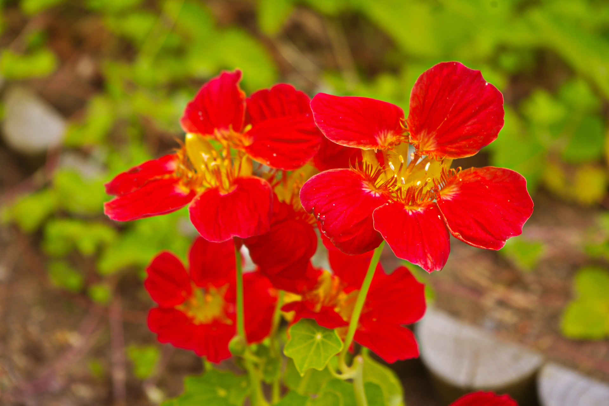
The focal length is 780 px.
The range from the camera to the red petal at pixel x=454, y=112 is 19.6 centimeters.
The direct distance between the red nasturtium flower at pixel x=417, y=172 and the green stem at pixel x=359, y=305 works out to 3.9 centimeters.
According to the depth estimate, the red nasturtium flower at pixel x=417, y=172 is 20.7 centimeters from the camera.
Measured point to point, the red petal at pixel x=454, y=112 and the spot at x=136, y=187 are 8.7 centimeters apart.
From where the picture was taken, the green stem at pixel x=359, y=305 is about 20.0 centimeters away.
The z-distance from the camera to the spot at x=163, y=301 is 23.5 centimeters.
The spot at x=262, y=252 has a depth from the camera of 19.8 centimeters.
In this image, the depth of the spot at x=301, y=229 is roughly 20.1 centimeters.
